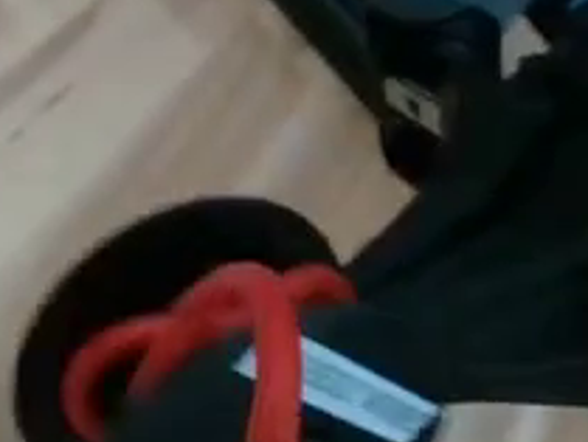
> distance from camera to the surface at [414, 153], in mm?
276
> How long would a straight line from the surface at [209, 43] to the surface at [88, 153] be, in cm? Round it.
9
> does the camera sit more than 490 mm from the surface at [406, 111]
no
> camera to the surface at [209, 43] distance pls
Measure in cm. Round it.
38
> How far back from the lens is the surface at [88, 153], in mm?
312
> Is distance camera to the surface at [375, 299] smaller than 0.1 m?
no
